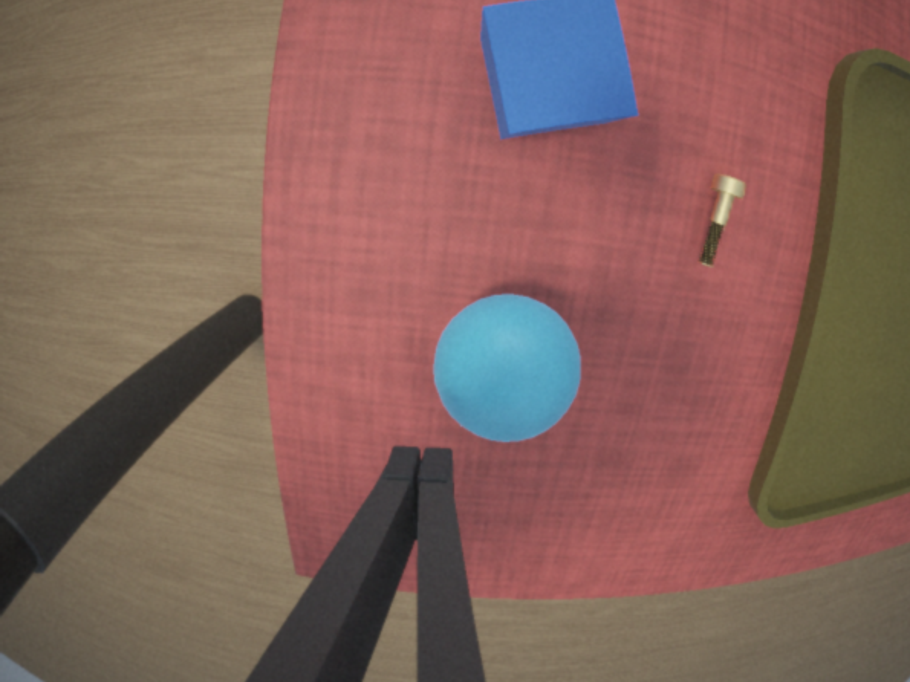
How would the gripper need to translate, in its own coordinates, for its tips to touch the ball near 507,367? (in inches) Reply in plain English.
1.0 inches right, 0.9 inches up and 1.2 inches forward in the gripper frame.
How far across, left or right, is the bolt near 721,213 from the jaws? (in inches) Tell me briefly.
Roughly 4.6 inches right.
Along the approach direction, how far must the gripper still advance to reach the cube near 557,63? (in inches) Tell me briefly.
1.6 inches from the fingertips.
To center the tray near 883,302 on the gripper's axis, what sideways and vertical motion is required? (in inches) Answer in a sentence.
The move is 9.7 inches right and 1.2 inches up.
